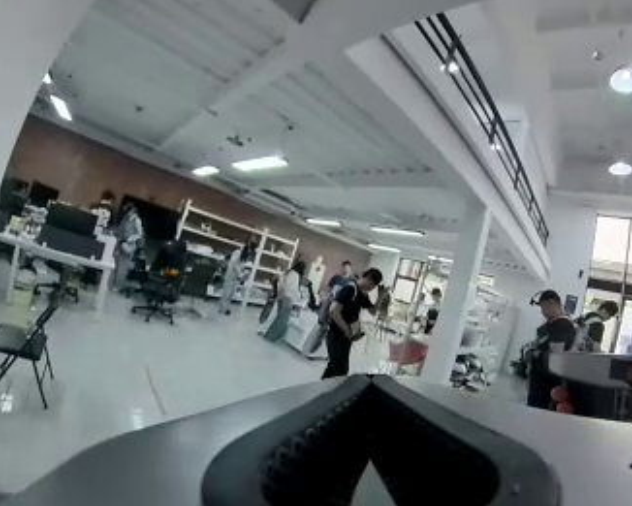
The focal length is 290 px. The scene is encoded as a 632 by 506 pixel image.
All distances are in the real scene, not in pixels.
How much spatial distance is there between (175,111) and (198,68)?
4.342 feet

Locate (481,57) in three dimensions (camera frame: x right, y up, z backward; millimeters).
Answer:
(2446, 3018, -3474)

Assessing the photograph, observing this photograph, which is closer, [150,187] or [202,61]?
[202,61]

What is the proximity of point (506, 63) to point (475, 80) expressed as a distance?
163.1 centimetres

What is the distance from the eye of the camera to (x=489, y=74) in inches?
147.62

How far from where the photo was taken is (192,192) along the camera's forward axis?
5531mm

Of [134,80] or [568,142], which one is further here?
[568,142]

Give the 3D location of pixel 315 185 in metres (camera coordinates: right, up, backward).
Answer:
(-0.029, 1.050, -4.493)

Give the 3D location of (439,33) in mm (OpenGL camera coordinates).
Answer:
(1040, 1973, -2071)

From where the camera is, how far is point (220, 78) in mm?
2473

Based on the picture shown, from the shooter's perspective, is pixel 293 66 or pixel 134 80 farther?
pixel 134 80

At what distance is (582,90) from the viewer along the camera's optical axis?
3638mm

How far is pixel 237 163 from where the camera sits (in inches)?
149.58

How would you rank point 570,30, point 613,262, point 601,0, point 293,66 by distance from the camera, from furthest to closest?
1. point 613,262
2. point 570,30
3. point 601,0
4. point 293,66

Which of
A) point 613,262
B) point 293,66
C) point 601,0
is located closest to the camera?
point 293,66

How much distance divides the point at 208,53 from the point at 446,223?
4162 mm

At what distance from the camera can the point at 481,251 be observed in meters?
2.884

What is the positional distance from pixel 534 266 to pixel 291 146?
5.054 m

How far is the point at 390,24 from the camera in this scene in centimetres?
105.1

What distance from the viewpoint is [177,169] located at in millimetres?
5160

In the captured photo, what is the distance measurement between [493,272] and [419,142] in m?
6.337

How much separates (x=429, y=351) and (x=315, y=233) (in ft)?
11.516

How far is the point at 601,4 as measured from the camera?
2051mm
